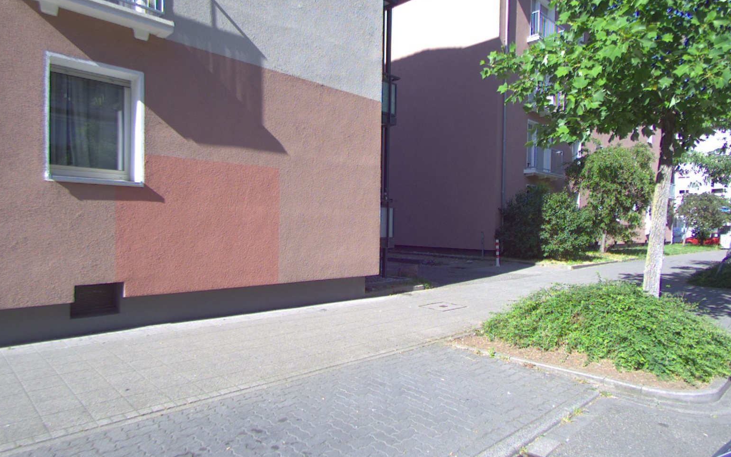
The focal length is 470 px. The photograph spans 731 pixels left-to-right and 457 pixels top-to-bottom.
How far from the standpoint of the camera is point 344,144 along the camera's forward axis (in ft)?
27.9

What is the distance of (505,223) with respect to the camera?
1915 cm

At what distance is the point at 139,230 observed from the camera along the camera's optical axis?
19.5 feet

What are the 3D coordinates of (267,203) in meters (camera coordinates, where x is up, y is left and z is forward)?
(0.38, 1.55, 7.34)

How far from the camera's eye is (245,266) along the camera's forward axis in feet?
23.1

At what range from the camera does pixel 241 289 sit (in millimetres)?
7165

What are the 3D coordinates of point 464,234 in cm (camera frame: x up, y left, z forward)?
(-27, -425, 2035)

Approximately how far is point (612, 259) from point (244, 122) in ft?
56.1

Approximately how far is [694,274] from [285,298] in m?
13.5

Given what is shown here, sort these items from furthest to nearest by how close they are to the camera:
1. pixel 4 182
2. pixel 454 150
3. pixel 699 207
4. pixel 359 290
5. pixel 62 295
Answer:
pixel 699 207 → pixel 454 150 → pixel 359 290 → pixel 62 295 → pixel 4 182

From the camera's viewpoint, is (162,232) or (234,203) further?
(234,203)

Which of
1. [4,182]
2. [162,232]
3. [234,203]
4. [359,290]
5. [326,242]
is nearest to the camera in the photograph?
[4,182]

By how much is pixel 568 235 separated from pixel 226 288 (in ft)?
47.0

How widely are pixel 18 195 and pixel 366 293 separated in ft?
19.5

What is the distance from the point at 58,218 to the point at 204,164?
1.96 m

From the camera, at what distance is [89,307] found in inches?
231

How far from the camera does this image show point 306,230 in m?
7.87

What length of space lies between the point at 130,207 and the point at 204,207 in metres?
1.01

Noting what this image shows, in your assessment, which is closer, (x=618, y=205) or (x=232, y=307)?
(x=232, y=307)

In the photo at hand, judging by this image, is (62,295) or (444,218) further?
(444,218)

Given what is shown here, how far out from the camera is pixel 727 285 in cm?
1268

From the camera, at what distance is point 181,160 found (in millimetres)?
6320

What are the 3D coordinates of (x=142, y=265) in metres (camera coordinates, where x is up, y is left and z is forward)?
(-0.47, 2.89, 5.97)
